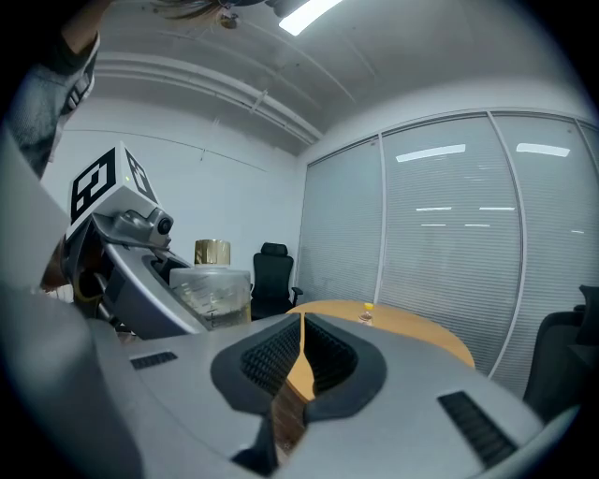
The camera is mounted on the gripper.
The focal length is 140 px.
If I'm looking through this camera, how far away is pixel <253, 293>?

Roughly 5.5 ft.

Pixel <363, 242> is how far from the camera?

Estimated at 4.0 ft.

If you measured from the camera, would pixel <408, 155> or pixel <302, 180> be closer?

Pixel <408, 155>, by the look of it.

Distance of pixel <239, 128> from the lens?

Approximately 5.0 ft.

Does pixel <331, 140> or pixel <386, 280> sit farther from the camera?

Pixel <331, 140>, I'd say.

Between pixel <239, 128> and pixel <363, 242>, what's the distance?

They're about 6.9 ft apart.

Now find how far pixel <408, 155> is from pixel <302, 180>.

I get 4.5 ft.

